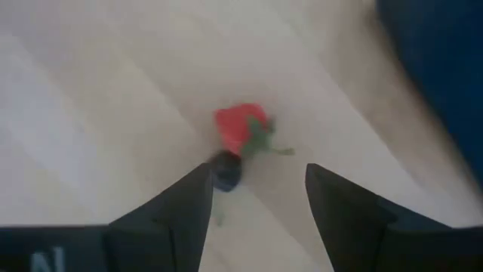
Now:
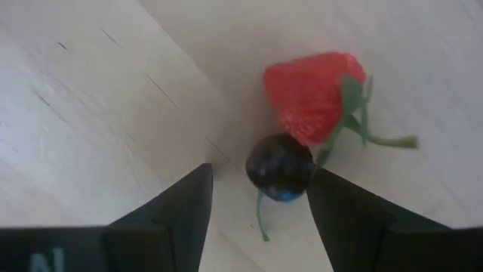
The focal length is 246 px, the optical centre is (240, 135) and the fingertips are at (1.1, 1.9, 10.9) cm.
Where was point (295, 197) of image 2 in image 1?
[233, 188]
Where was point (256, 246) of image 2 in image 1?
[213, 230]
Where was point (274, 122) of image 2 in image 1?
[223, 143]
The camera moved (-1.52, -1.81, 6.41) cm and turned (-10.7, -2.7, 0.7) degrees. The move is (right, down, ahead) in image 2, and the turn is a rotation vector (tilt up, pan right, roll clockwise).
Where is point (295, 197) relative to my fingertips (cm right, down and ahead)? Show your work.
Same point in image 1: (233, 188)
Lens distortion: small
Without the rotation = (233, 188) rotated by (10.7, 2.7, -0.7) degrees = (245, 141)
Shift in y = 141 - 197 = -56 px
Pixels from centre = 141 - 135 = 6 px
Depth = (focal length * move down - pixels from centre * move ahead) / shift = (246 * (-1.81) - 6 * 6.41) / (-56) = (-445.26 - 38.46) / (-56) = -483.72 / (-56) = 8.6 cm
Right of the camera = (x - centre x) * depth / focal length = (295 - 240) * 8.6 / 246 = 1.9 cm
Down from the camera = (y - centre y) * depth / focal length = (197 - 135) * 8.6 / 246 = 2.2 cm
Offset = (right, down, depth) - fingertips = (1.9, 2.2, 8.6) - (1.1, 1.9, 10.9) = (0.8, 0.3, -2.3) cm
Is that point where the fingertips would close? yes
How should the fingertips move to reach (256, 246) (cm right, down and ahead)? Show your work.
Same point in image 1: (213, 230)
Lens distortion: small
Without the rotation = (213, 230) rotated by (10.7, 2.7, -0.7) degrees = (227, 180)
Shift in y = 180 - 246 = -66 px
Pixels from centre = 180 - 135 = 45 px
Depth = (focal length * move down - pixels from centre * move ahead) / shift = (246 * (-1.81) - 45 * 6.41) / (-66) = (-445.26 - 288.45) / (-66) = -733.71 / (-66) = 11.1 cm
Right of the camera = (x - centre x) * depth / focal length = (256 - 240) * 11.1 / 246 = 0.7 cm
Down from the camera = (y - centre y) * depth / focal length = (246 - 135) * 11.1 / 246 = 5.0 cm
Offset = (right, down, depth) - fingertips = (0.7, 5.0, 11.1) - (1.1, 1.9, 10.9) = (-0.4, 3.1, 0.2) cm
Is that point where the fingertips would close? no
